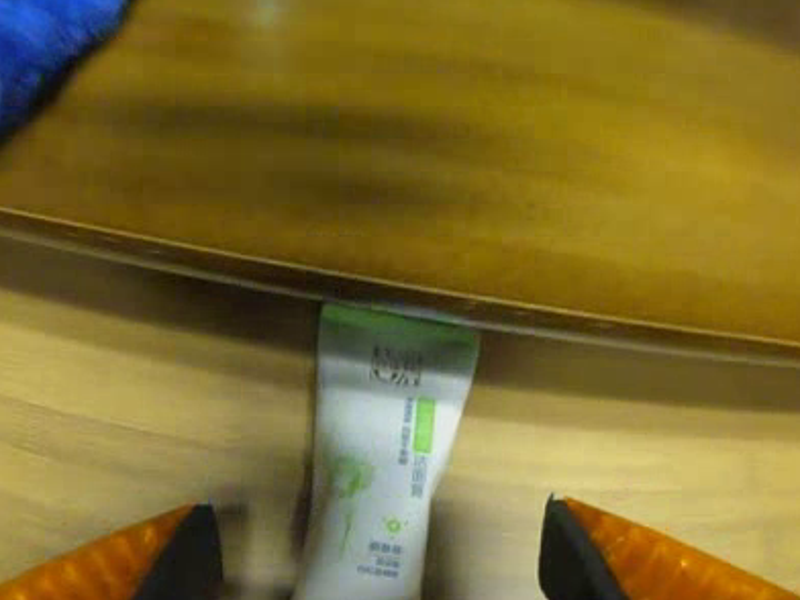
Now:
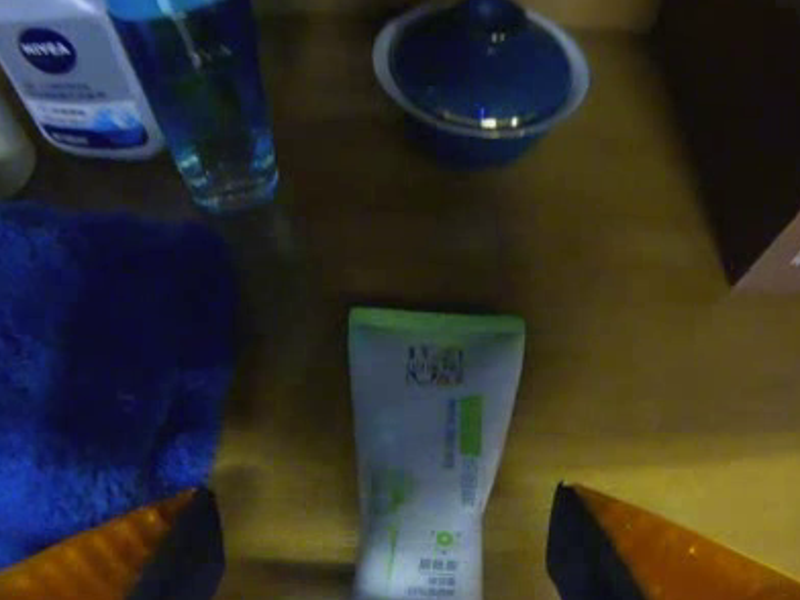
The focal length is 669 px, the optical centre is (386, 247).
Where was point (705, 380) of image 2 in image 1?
[697, 4]
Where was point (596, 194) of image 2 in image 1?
out of view
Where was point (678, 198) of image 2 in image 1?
out of view
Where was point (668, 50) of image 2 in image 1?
out of view
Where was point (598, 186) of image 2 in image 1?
out of view
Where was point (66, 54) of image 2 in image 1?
out of view
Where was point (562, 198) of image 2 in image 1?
out of view
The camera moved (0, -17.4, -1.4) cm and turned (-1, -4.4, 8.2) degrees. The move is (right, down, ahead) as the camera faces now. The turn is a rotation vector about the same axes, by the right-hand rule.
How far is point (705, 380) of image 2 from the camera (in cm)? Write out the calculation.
In image 1: (697, 4)
Lens distortion: too large to triangulate
Estimated depth: about 21.2 cm
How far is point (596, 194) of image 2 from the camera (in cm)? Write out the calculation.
In image 1: out of view, so can't triangulate
Estimated depth: about 25.9 cm
